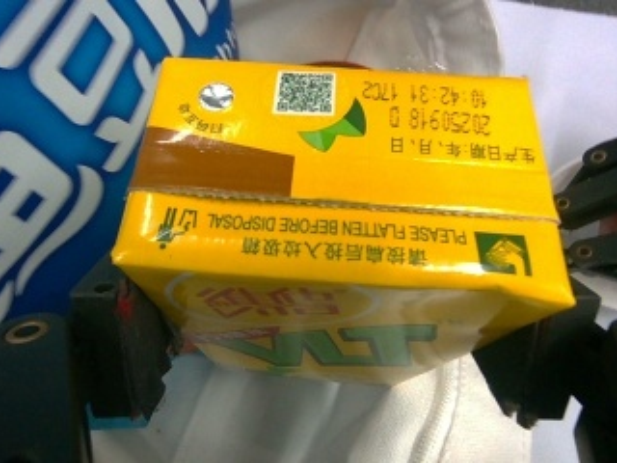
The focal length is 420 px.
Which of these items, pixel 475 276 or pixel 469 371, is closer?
pixel 475 276

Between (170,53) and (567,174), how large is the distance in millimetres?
194

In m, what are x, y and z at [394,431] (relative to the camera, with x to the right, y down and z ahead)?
(0.029, 0.067, 0.144)

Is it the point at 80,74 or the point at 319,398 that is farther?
the point at 319,398

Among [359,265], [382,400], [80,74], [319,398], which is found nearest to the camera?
[359,265]

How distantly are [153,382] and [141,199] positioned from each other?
0.04 m

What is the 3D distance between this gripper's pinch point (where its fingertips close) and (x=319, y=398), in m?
0.11

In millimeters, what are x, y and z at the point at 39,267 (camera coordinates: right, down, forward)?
(-59, 8, 87)

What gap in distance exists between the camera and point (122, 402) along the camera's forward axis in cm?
7.1

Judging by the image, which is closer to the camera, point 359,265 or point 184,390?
point 359,265

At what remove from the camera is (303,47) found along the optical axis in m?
0.20

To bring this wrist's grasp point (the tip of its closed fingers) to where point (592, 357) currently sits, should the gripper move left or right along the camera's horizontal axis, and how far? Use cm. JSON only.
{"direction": "right", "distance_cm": 4.6}

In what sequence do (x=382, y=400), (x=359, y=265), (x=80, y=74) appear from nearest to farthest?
1. (x=359, y=265)
2. (x=80, y=74)
3. (x=382, y=400)

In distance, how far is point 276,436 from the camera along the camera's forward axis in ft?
0.61

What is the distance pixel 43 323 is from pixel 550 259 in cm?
8.1

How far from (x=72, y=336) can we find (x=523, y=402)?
7.9 centimetres

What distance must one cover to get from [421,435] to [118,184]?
122 mm

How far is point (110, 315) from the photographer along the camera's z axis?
0.07m

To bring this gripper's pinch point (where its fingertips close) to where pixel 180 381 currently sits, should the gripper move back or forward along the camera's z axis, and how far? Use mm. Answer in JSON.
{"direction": "forward", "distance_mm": 84}

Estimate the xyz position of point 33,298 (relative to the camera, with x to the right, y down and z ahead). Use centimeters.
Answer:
(-6.2, 1.5, 8.9)

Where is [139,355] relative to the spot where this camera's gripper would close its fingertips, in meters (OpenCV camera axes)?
(-0.031, 0.016, -0.040)

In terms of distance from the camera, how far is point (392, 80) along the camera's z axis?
0.08 metres

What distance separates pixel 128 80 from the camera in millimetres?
99

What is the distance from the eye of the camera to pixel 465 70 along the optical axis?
0.16m

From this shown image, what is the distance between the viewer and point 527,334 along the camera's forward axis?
76mm

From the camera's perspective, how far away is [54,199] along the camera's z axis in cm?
8.5
